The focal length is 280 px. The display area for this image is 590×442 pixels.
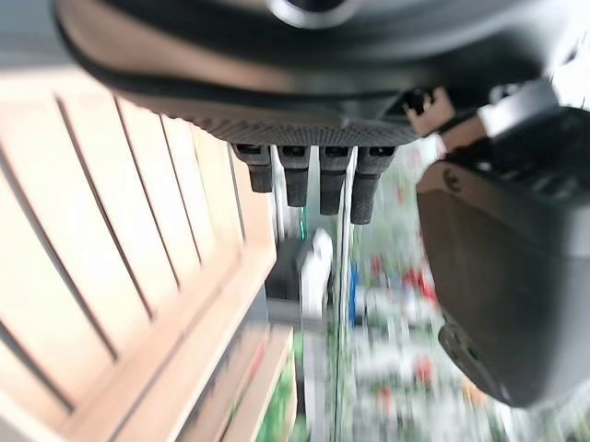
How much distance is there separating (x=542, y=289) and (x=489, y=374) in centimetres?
4.4

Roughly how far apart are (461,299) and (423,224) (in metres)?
0.02

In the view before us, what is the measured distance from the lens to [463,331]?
0.08 m

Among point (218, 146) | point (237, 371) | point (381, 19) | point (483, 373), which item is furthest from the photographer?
point (237, 371)

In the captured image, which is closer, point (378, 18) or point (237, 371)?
point (378, 18)

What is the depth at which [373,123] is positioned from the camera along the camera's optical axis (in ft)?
0.20

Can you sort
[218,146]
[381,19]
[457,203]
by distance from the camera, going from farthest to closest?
[218,146] > [457,203] > [381,19]

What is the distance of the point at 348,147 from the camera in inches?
4.34

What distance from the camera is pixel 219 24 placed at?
0.133 feet

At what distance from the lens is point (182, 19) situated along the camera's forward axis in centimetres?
4.0

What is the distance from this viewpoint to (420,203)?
0.08 meters

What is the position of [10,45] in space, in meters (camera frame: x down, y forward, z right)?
(-0.159, 0.230, -0.255)

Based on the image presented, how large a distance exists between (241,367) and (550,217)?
28.65 inches

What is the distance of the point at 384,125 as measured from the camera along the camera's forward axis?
6.2 cm

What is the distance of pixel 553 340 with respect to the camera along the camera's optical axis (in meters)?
0.06

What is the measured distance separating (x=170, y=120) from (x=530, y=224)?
448 millimetres

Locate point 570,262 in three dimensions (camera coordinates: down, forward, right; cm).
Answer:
(0.5, 4.7, 4.4)

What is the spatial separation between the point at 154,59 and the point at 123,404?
0.40 meters

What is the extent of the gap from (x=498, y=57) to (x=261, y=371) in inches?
28.39

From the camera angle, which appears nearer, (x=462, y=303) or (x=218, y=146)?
(x=462, y=303)

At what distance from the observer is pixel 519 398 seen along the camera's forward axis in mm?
75

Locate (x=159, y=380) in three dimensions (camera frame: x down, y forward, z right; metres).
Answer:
(0.183, 0.341, -0.182)
